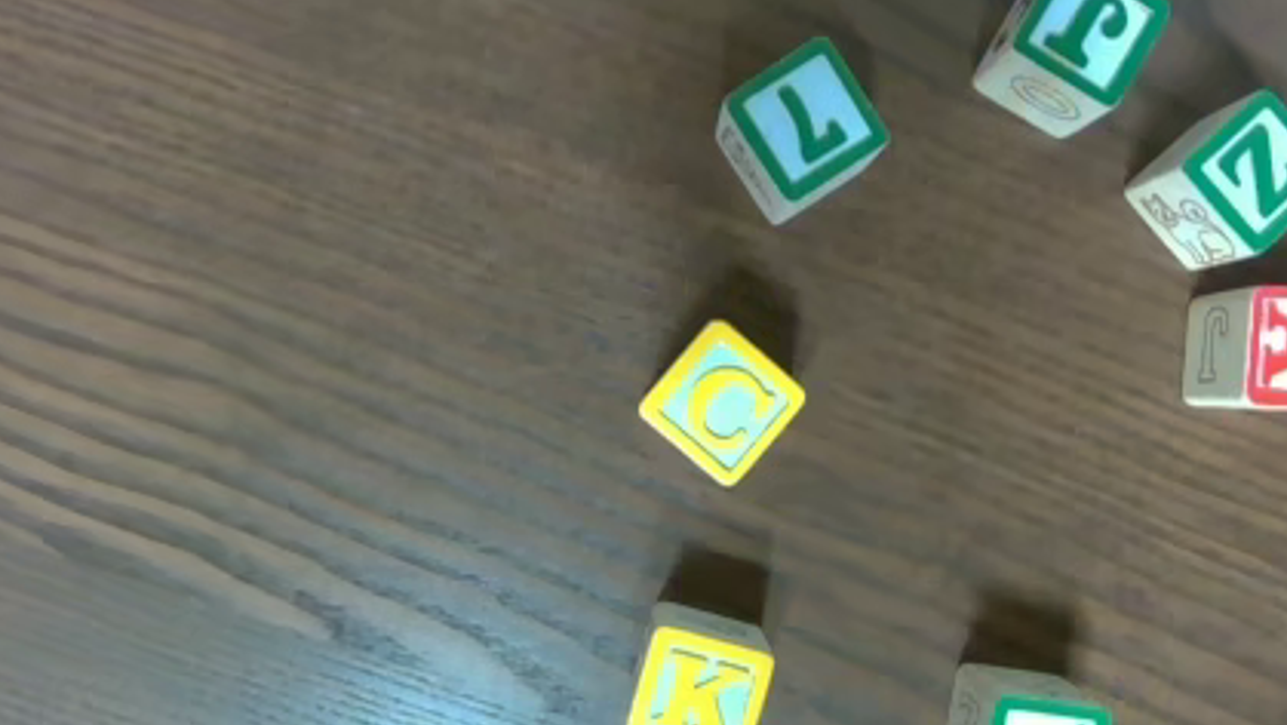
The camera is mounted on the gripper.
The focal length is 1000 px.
If a printer prints this photo starting from its bottom edge, which of the block at pixel (1067,53) or the yellow cube at pixel (720,407) gets printed first?
1. the yellow cube 2. the block
1. the yellow cube
After applying np.flipud to the image, which would appear lower, the block at pixel (1067,53) or the yellow cube at pixel (720,407)?
1. the block 2. the yellow cube
1. the block
Suppose the block at pixel (1067,53) gets nudged to the left in the picture; would it end up more centred?
1. no 2. yes
2. yes
